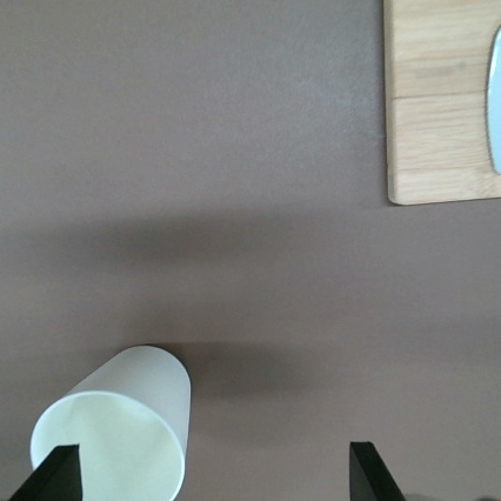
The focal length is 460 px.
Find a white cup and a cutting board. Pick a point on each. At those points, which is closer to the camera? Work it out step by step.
White cup: pixel (126, 416), depth ≈ 28.9 cm
Cutting board: pixel (439, 40), depth ≈ 22.9 cm
Comparison: 22.9 < 28.9
Answer: cutting board
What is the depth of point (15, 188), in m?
0.269
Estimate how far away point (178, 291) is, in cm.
28.1
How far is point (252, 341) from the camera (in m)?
0.287
